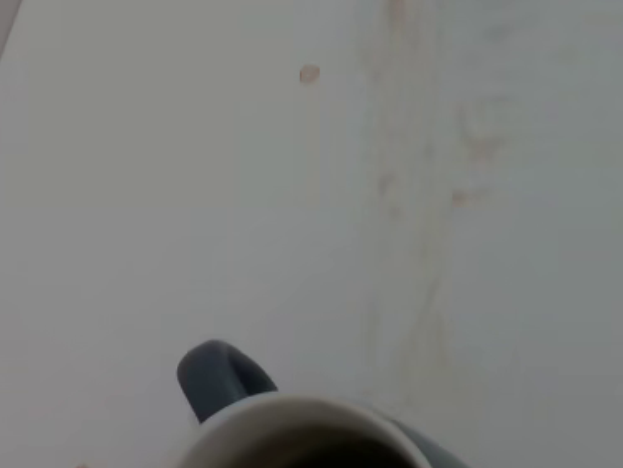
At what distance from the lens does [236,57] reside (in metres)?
0.435

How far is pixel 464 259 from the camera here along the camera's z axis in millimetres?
356

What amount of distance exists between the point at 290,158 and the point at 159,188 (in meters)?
0.058

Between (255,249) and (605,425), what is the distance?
0.139 meters

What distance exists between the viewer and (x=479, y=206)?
1.192 ft

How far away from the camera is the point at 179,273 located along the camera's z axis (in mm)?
394

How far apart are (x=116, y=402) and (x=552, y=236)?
168 mm

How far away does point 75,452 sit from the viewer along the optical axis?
374 millimetres

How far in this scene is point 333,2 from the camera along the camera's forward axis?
0.429 metres

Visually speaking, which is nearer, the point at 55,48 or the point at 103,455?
the point at 103,455

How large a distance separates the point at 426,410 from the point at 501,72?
0.132 m

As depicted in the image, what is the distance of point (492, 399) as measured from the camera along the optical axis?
0.332m

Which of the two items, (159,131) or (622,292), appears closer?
(622,292)

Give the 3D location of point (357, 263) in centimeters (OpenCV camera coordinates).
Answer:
(1.6, 1.0, 37.0)

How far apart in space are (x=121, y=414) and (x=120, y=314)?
0.041m

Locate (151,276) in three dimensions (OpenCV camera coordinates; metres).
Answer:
(-0.063, 0.017, 0.398)

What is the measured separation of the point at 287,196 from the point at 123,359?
0.089m

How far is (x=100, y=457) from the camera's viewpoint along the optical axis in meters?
0.370

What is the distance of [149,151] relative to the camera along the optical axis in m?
0.427

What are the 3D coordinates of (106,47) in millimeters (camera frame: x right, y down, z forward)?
(-96, -88, 465)

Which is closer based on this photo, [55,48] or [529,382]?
[529,382]
